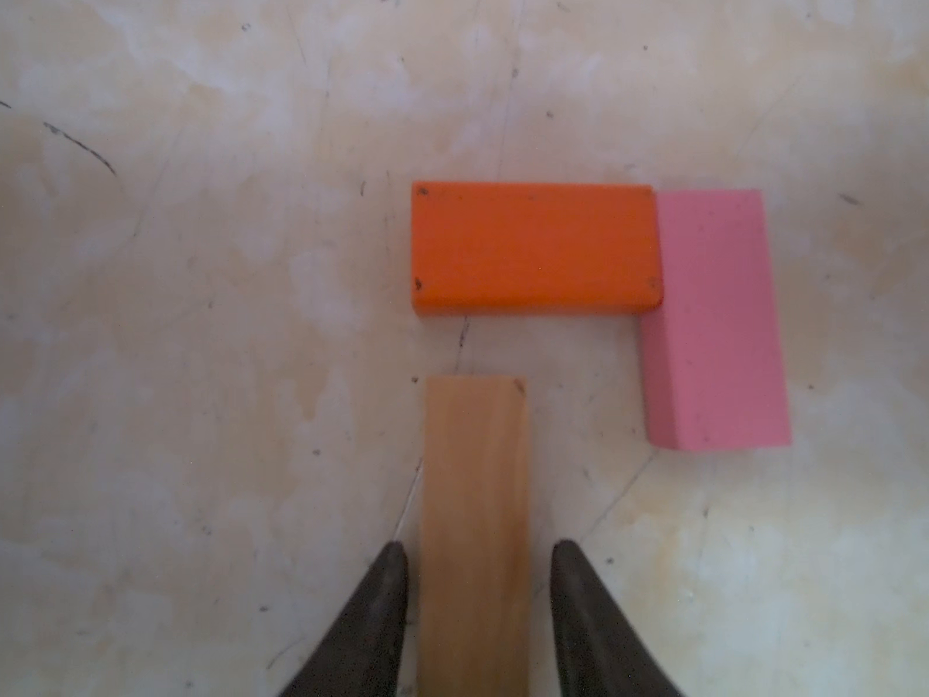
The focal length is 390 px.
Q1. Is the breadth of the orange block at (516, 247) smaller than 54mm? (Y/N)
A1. Y

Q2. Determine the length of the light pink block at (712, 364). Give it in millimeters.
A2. about 59mm

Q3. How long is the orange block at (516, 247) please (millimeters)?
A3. about 60mm

